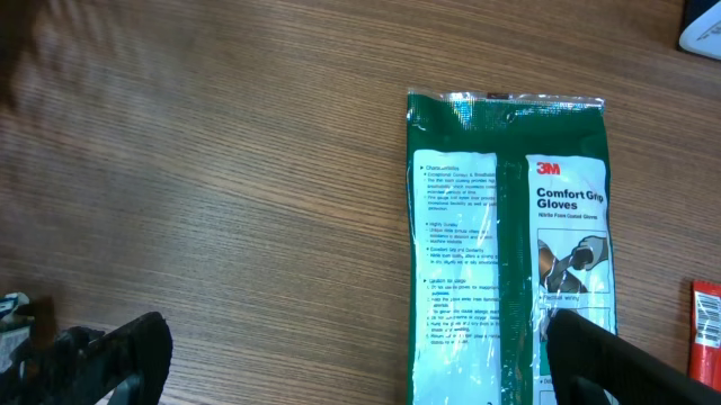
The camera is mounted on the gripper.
Q1. If the photo is rotated 90 degrees clockwise, which ends up farther right: the red snack packet at column 704, row 367 or the package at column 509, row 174?
A1. The package.

Q2. To crop the package out of this picture while leaving the red snack packet at column 704, row 367 in, which edge, right or left, should the crop come from?
A2. Left.

Q3. Suppose two grippers wait at opposite side edges of the image. Which one, right or left, has the shorter reach to the package?
A3. Right.

Q4. When listing objects in order starting from the image's right edge, does the red snack packet at column 704, row 367 come before or after the gripper?
A4. Before.

